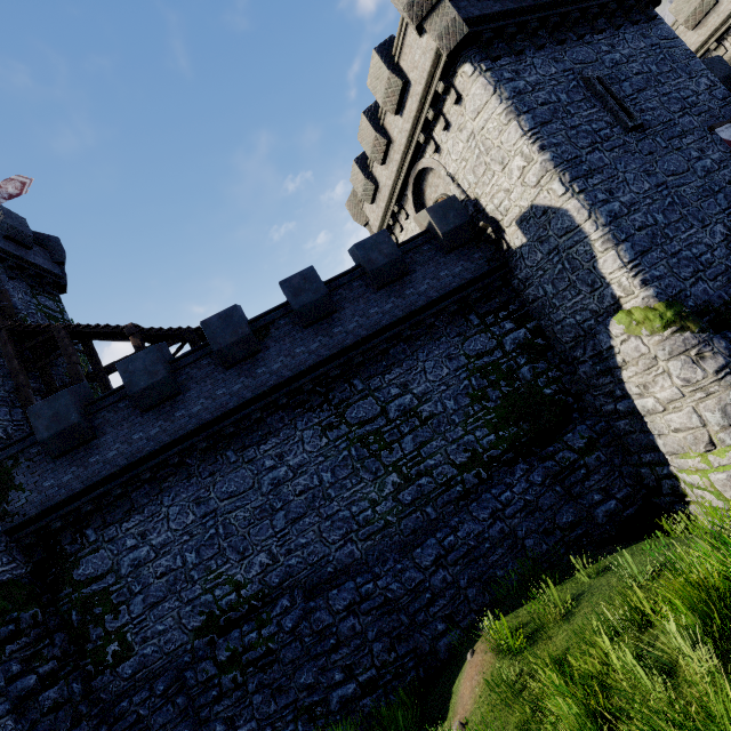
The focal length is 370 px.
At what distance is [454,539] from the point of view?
11.6 metres

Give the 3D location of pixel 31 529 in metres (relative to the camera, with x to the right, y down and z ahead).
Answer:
(-10.50, 5.15, 11.49)

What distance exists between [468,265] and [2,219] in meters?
22.1

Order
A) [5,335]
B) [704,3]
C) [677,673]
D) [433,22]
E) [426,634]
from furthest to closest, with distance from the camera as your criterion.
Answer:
1. [704,3]
2. [5,335]
3. [433,22]
4. [426,634]
5. [677,673]

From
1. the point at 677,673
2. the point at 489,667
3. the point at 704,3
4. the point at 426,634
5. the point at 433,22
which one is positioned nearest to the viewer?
the point at 677,673

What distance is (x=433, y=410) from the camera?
42.7 ft

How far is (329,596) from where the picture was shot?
11305mm

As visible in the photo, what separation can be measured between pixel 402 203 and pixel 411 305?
7.50 m

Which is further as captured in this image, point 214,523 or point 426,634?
point 214,523

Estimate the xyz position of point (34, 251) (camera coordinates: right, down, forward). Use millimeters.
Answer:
(-17486, -6010, 19328)

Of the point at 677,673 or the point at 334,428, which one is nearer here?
the point at 677,673

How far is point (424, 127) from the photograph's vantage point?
1406 cm

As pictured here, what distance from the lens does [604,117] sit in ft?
39.0

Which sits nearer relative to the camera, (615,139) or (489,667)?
(489,667)

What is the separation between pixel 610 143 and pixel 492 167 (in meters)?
3.53

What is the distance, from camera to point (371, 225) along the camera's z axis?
68.0ft

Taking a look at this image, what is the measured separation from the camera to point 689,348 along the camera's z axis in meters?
9.30

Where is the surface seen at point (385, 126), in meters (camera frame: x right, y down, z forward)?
(0.86, -10.30, 15.73)

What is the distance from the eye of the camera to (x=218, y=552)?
11.9m

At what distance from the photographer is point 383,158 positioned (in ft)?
54.1

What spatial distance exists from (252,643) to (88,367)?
53.0 feet

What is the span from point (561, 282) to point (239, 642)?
1518 centimetres

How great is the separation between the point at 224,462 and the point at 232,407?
1.93 m
